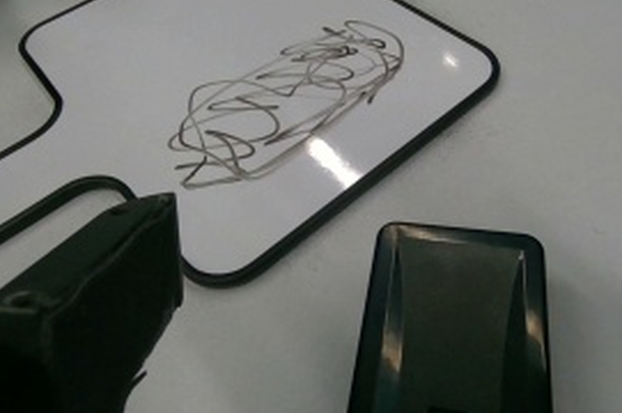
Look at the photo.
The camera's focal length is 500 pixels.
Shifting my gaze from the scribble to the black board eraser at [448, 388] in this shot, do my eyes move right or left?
right
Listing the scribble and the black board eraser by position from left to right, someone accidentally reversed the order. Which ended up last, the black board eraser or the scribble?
the scribble
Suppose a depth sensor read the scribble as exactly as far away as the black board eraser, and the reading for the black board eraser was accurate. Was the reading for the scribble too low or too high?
too low
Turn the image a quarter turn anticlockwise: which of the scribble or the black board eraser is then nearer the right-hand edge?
the black board eraser
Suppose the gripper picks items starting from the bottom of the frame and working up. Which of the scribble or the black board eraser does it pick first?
the black board eraser
